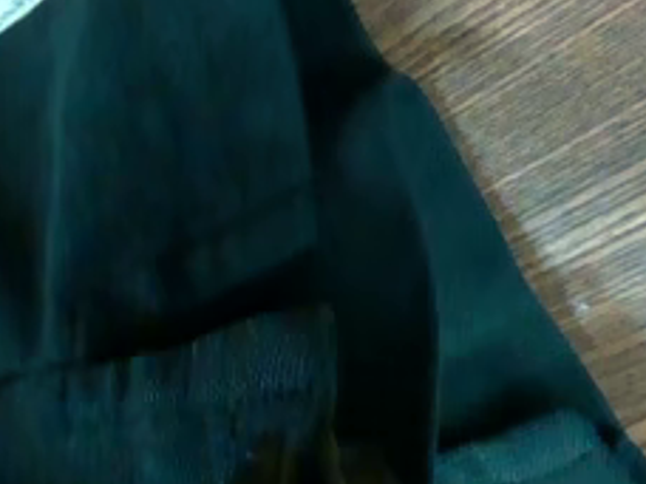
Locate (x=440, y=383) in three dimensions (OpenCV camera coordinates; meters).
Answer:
(0.023, 0.027, 0.182)

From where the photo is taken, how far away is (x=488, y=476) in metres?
0.186

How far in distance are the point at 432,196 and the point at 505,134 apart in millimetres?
18

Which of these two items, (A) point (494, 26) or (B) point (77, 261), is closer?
(A) point (494, 26)

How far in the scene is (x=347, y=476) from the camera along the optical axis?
8.2cm

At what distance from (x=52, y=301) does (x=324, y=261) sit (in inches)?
2.42

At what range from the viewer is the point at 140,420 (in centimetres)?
20.3

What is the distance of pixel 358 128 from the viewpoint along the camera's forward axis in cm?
16.6

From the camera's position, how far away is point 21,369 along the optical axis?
8.23 inches

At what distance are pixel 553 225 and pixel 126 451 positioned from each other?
105mm

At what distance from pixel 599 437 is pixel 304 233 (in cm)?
6.9

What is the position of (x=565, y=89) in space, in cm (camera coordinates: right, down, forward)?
(4.3, -2.7, 16.1)

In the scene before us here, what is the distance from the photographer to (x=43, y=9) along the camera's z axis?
0.181 metres

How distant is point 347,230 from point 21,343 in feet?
0.268

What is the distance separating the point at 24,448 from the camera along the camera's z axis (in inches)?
8.56

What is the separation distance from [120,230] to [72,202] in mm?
11

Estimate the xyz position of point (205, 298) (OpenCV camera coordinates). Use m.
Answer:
(-0.023, 0.011, 0.187)

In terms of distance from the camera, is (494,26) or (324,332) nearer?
(494,26)

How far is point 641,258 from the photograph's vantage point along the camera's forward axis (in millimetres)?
170

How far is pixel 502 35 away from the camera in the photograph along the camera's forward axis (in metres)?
0.160
